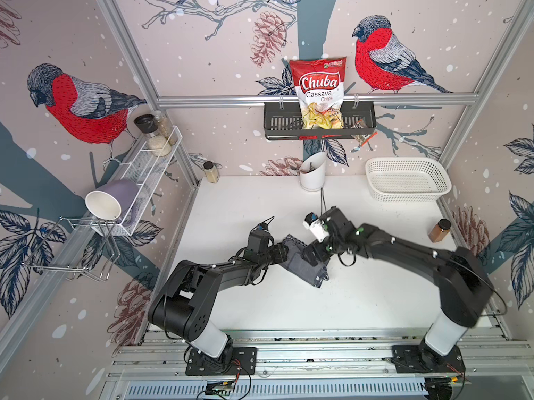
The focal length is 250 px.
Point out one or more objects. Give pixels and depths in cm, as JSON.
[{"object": "small yellow spice jar", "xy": [211, 171], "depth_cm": 118.3}, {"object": "red Chuba chips bag", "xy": [319, 84], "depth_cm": 82.0}, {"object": "black lid spice jar", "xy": [148, 124], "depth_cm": 79.1}, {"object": "red handled brush", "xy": [357, 149], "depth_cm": 117.8}, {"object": "purple white cup", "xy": [107, 202], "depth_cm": 61.9}, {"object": "clear glass jar", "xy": [165, 128], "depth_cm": 86.9}]
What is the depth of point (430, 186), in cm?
120.3
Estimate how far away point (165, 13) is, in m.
0.762
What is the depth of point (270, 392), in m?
0.707
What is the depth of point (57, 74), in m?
0.605
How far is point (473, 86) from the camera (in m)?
0.940
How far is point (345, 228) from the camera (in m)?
0.682
